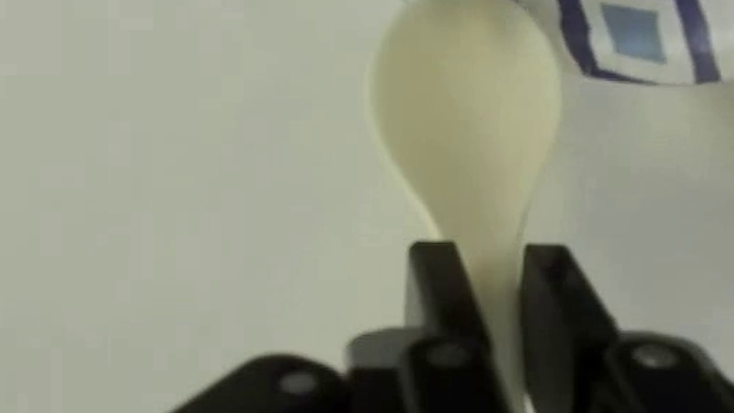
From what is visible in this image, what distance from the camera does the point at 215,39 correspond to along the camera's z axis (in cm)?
25.0

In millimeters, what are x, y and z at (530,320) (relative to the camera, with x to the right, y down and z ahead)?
(25, 18, 163)

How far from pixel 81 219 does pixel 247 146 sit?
5.5 centimetres

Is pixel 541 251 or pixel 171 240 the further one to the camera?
pixel 171 240

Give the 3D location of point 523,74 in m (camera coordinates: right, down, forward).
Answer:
(0.029, -0.025, 0.198)

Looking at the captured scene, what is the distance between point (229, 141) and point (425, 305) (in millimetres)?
121

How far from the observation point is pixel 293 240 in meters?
0.263

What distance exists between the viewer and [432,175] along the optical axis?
0.625 ft

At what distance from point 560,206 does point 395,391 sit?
0.123 meters

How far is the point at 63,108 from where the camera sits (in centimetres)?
26.7

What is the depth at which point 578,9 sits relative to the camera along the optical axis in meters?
0.202

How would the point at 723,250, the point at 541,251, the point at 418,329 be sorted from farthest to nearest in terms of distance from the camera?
the point at 723,250
the point at 541,251
the point at 418,329

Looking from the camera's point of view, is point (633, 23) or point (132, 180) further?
point (132, 180)

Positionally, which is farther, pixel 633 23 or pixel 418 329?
pixel 633 23

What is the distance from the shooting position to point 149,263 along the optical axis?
0.906ft

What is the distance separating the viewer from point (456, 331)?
13.8 cm

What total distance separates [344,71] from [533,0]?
5.7 cm

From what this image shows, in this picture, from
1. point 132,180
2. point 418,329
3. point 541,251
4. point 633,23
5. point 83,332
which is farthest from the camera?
point 83,332

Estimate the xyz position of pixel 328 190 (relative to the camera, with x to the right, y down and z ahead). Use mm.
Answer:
(-10, -4, 256)

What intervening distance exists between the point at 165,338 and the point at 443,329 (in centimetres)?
15.9

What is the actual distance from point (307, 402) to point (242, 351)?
165 mm

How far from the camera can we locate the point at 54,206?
278mm

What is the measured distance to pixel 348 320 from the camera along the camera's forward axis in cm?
26.7
